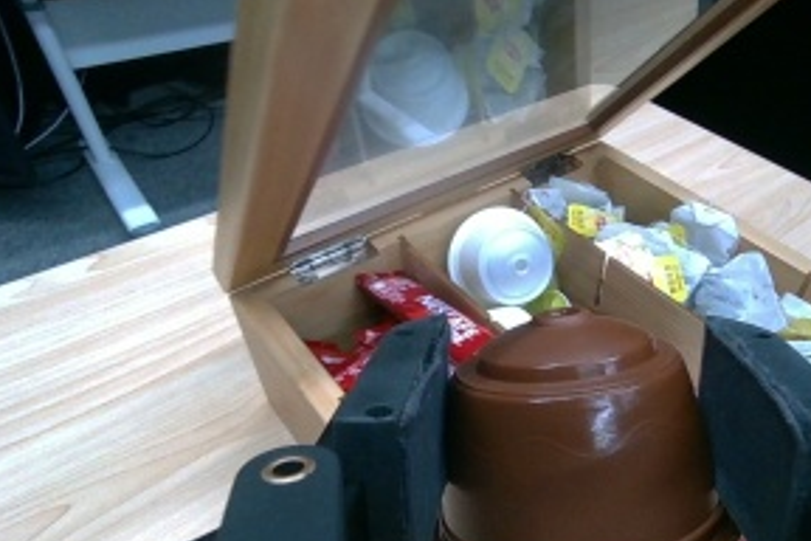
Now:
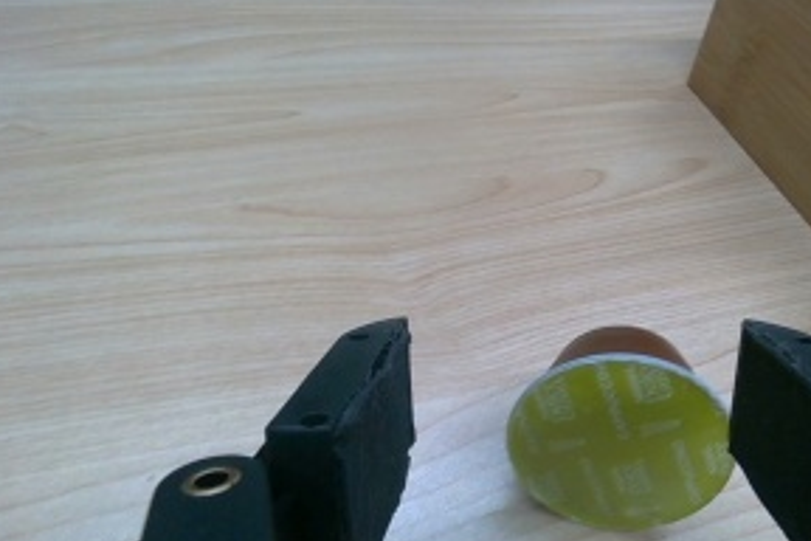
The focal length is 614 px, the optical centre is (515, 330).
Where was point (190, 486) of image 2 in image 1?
on the gripper
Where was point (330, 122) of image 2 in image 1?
out of view
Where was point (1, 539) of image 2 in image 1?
out of view
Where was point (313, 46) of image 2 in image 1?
out of view
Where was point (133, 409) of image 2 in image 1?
out of view
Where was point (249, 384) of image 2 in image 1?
out of view
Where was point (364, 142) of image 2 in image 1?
out of view
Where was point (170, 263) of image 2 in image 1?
out of view
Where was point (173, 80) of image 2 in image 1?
out of view
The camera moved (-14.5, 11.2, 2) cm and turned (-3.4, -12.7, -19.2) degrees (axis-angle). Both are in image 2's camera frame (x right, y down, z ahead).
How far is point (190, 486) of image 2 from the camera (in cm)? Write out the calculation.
Match in image 1: it moves with the camera, so can't triangulate
Depth: about 6.5 cm
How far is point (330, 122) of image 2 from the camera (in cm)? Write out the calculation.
Match in image 1: out of view, so can't triangulate
Depth: about 25.5 cm
